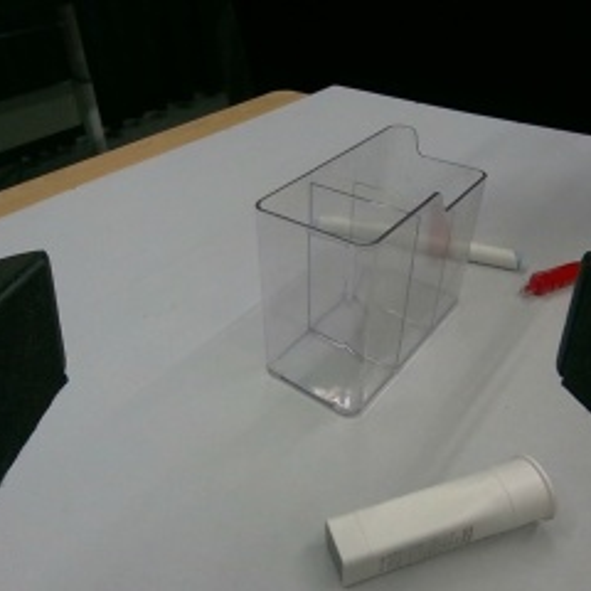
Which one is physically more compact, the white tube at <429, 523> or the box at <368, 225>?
white tube
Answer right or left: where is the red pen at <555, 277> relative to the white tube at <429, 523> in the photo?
right
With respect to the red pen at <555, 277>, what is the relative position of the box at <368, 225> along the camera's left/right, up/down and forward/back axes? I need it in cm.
left 12.9, up 2.7, back 4.3
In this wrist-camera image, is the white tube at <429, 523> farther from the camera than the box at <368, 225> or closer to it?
closer
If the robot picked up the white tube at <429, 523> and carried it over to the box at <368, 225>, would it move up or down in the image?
up
